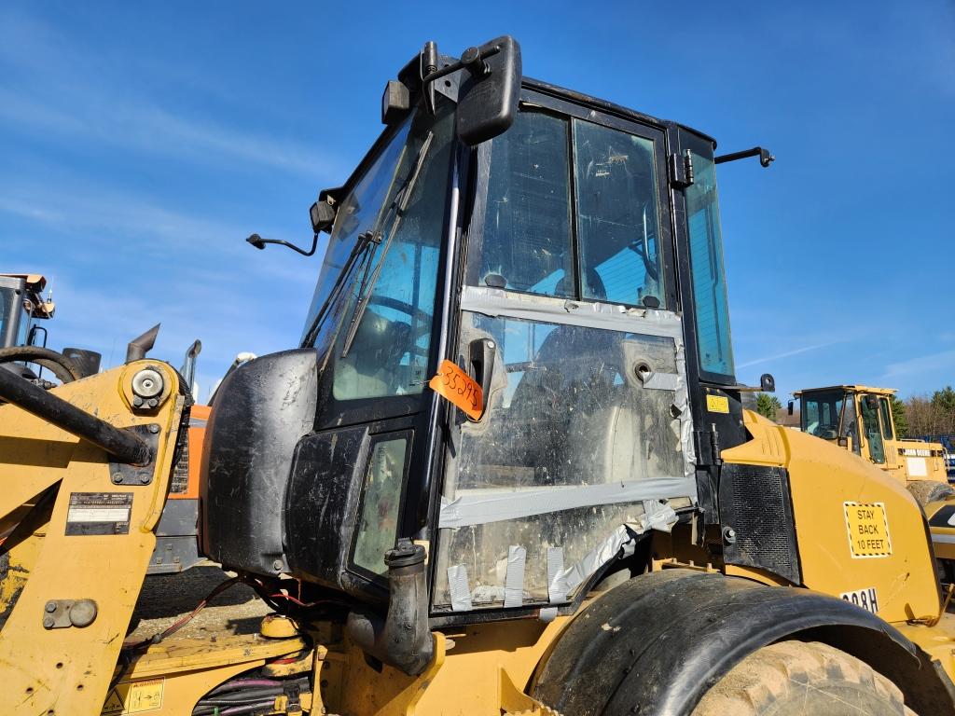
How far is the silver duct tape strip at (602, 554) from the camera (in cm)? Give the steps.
Edge pixels: (564, 585), (638, 527)
Physical span ~ 30.8 cm
Apparent span = sqrt((638 - 564)**2 + (585 - 527)**2) = 94 px
Focal length ~ 670 px
Distance = focal length * physical span / apparent span = 670 * 30.8 / 94 = 219.5 cm
